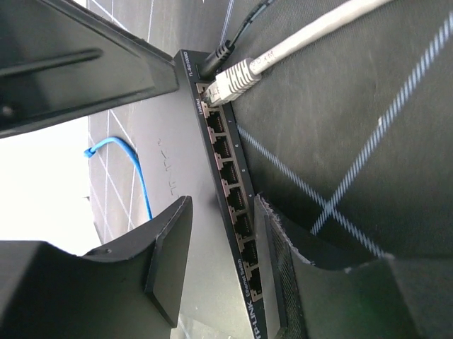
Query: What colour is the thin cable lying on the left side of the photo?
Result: Blue
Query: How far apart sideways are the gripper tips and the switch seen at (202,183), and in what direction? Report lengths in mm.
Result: 11 left
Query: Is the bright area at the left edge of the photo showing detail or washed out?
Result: Washed out to white
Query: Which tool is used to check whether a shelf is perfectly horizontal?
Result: A spirit level
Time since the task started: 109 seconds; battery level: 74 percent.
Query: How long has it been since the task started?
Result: 109 seconds
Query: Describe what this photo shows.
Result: A network switch with a row of ports sits on a dark surface with pale crossing lines. A pale network cable and a thin black cable are plugged in near one end, and a blue cable lies off to the other side. Black gripper parts reach into the view from the edges.
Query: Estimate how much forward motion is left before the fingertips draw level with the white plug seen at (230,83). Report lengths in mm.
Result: 35
